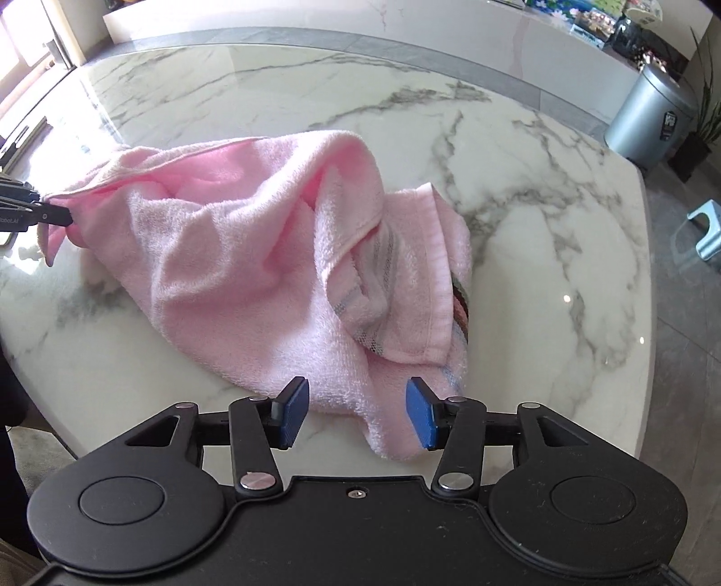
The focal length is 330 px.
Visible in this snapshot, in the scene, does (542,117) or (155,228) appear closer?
(155,228)

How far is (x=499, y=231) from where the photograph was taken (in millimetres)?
266

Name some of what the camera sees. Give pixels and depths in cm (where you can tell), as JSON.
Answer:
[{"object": "towel", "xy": [253, 252], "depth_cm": 18.1}, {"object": "table", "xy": [540, 225], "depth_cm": 26.9}, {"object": "small light blue stool", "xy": [713, 232]}]

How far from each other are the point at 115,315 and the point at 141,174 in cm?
12.1

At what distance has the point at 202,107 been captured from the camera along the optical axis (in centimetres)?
33.9

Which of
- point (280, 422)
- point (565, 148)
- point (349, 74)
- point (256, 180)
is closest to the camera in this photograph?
point (280, 422)

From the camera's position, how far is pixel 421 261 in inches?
8.08

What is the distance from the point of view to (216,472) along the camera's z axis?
19.5cm

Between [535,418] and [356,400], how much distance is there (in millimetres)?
105

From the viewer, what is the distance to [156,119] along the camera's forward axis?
1.106ft

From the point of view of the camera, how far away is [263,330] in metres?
0.201

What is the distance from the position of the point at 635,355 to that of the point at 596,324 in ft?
0.181

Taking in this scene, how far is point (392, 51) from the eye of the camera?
3.406 feet

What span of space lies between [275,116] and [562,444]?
0.376 m

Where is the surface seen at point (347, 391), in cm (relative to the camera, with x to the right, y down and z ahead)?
(-0.5, 4.6, 17.3)

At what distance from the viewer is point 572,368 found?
0.221 m

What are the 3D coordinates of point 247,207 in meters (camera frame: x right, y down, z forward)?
(-0.062, -0.054, 0.180)

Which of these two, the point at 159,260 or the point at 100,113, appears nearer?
the point at 159,260
